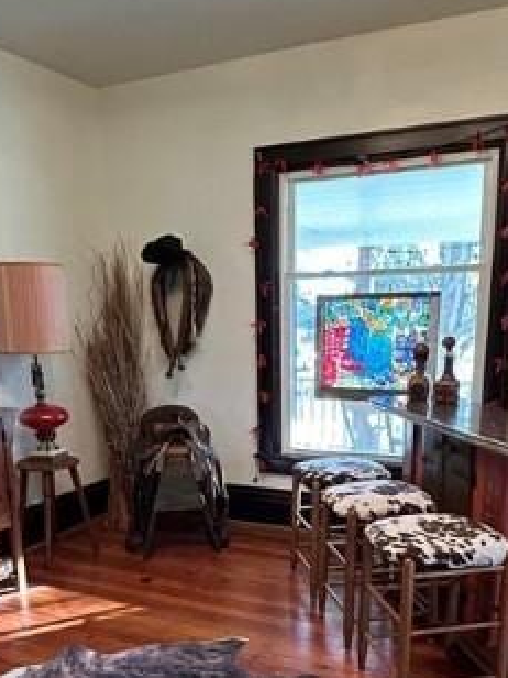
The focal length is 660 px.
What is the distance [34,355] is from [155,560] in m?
1.33

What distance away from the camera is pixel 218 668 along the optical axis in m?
2.33

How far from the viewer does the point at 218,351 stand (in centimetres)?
430

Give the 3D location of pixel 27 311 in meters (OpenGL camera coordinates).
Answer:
(-1.18, 0.09, -3.56)

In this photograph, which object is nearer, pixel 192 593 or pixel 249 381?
pixel 192 593

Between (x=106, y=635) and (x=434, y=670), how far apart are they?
4.55 feet

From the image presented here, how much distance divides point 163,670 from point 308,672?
22.3 inches

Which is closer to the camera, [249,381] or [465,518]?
[465,518]

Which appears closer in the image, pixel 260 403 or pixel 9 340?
pixel 9 340

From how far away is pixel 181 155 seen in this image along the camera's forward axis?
14.5ft

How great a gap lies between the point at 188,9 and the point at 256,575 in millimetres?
2780

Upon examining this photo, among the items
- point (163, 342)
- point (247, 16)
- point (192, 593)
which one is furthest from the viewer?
point (163, 342)

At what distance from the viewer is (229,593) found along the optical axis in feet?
10.2

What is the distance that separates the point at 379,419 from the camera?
3.96 metres

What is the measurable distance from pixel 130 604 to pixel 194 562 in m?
0.64

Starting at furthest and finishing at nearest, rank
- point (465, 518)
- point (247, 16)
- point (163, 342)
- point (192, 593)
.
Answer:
point (163, 342), point (247, 16), point (192, 593), point (465, 518)

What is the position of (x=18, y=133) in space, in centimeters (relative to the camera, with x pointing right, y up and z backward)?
(-134, 108, -413)

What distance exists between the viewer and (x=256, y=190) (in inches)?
166

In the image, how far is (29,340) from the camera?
11.6 feet

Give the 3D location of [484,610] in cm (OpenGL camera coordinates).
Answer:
(90, -106, -238)

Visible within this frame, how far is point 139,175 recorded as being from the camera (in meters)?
4.54

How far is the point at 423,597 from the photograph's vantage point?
106 inches

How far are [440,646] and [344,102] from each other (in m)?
2.91
